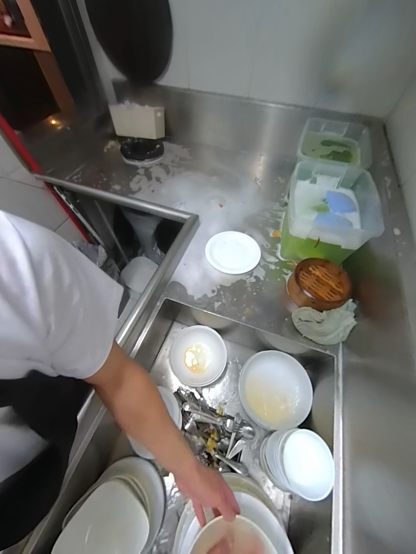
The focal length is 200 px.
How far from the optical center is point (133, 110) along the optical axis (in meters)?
1.104

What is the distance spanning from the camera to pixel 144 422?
0.356 metres

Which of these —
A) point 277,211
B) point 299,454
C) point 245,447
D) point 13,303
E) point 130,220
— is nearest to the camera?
point 13,303

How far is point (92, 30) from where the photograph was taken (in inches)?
41.02

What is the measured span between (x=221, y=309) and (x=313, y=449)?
0.370 metres

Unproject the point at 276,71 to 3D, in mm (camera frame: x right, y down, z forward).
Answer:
(355, -1061, 1040)

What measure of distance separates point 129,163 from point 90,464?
3.958 ft

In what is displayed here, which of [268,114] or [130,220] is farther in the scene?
[130,220]

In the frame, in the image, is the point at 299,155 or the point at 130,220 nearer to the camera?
the point at 299,155

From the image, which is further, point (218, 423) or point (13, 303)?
point (218, 423)

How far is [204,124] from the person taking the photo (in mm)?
1145

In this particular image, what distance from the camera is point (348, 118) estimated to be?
2.841 ft

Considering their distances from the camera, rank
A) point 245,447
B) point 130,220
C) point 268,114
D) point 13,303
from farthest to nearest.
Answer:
point 130,220, point 268,114, point 245,447, point 13,303

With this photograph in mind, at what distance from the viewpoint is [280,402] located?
24.60 inches

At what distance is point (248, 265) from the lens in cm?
68.5

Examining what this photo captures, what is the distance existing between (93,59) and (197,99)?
662 millimetres

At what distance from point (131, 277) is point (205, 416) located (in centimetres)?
119.4

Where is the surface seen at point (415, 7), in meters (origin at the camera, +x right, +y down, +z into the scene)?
(0.673, -0.874, 0.653)

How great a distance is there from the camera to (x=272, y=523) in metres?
0.417

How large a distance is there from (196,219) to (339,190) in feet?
1.722

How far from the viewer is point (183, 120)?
3.991ft

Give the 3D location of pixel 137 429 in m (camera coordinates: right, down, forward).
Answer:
(-0.123, 0.265, 0.351)

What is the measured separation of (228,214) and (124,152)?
693mm
